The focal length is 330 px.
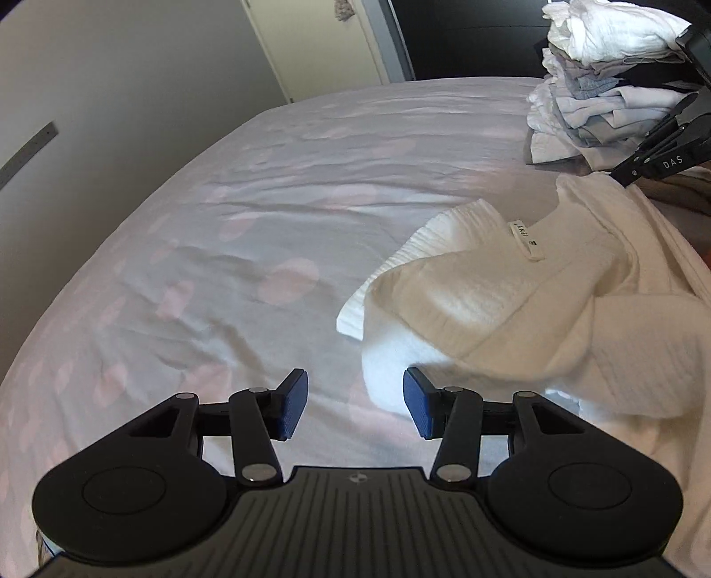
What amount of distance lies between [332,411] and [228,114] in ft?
6.481

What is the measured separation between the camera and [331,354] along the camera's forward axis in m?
0.243

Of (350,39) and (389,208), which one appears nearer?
(389,208)

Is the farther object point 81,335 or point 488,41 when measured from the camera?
point 488,41

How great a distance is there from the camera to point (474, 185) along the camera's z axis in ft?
1.115

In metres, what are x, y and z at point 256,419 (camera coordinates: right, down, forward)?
(-0.027, 0.032, 0.079)

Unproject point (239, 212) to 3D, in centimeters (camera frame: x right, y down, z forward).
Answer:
(-18.7, -12.7, 47.5)

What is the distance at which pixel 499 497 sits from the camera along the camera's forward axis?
0.155 ft

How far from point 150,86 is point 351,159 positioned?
157.0 cm

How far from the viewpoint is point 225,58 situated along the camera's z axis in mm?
1477

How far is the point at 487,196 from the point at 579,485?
32.1cm

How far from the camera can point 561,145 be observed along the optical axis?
0.313m

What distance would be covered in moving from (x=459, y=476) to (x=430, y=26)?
193.6 cm

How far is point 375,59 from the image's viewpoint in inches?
59.63

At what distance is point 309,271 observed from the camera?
318 mm

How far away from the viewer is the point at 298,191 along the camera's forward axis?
45.6cm

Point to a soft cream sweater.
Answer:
(511, 302)

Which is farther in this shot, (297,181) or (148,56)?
(148,56)
